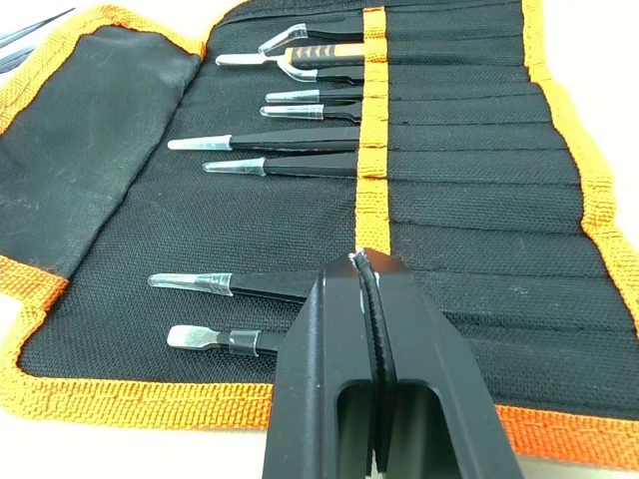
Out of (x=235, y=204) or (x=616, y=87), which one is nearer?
(x=235, y=204)

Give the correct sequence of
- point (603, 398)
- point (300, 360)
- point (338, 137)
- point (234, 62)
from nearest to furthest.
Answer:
point (300, 360) → point (603, 398) → point (338, 137) → point (234, 62)

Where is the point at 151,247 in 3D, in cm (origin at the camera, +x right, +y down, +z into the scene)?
(-5.4, 0.4, 12.4)

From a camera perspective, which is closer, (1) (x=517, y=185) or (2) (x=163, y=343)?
(2) (x=163, y=343)

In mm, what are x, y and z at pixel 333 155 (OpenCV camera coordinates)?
(5, -29, 141)

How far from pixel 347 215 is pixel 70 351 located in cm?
8.8

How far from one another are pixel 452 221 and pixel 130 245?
0.102m

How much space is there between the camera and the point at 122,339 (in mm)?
108

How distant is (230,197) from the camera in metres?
0.136

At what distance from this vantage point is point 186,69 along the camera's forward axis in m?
0.190

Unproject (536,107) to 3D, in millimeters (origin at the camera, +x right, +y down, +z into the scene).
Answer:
(85, -50, 152)

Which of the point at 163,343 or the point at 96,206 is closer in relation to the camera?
the point at 163,343

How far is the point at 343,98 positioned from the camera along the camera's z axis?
16.7 cm

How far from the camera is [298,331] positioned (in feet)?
0.223

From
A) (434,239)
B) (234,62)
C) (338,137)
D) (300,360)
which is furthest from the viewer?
(234,62)

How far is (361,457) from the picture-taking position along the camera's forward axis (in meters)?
0.060

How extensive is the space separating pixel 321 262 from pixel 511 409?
0.061 metres

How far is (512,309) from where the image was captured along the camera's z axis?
102 mm

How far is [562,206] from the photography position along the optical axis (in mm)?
122

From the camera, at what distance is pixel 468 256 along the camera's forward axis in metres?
0.113

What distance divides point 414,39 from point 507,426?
0.562 feet

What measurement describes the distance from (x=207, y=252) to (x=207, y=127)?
0.229 feet

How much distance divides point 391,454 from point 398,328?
20 millimetres
